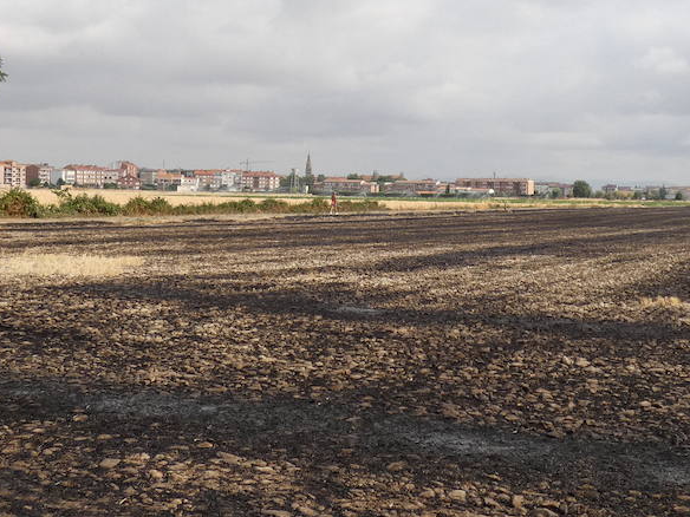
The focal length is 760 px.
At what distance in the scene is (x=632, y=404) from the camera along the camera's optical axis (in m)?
5.70

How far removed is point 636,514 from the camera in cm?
371

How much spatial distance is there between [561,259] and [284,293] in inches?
359

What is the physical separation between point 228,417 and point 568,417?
2356mm

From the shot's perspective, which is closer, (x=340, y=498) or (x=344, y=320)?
(x=340, y=498)

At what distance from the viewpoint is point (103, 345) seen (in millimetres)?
7825

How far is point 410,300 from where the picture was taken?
11214mm

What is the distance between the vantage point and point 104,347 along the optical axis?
25.3ft

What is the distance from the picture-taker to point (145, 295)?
11472mm

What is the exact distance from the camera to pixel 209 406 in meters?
5.67

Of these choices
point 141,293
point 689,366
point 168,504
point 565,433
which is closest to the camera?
point 168,504

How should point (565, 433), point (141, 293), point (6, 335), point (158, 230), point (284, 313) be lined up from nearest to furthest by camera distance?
1. point (565, 433)
2. point (6, 335)
3. point (284, 313)
4. point (141, 293)
5. point (158, 230)

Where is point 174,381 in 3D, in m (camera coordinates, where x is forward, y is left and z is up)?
(6.39, 1.34, -0.97)

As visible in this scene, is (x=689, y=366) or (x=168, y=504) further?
(x=689, y=366)

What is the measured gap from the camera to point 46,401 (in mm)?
5800

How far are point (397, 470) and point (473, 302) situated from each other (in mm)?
6818

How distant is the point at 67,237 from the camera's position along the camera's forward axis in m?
24.1

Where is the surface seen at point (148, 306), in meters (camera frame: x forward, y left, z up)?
(10.44, 2.56, -0.60)

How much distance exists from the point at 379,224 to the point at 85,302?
91.5ft

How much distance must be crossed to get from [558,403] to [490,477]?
1.70 m

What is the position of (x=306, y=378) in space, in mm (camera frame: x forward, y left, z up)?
(6507, 293, -975)

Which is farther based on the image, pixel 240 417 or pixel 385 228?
pixel 385 228

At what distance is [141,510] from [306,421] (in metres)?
1.64
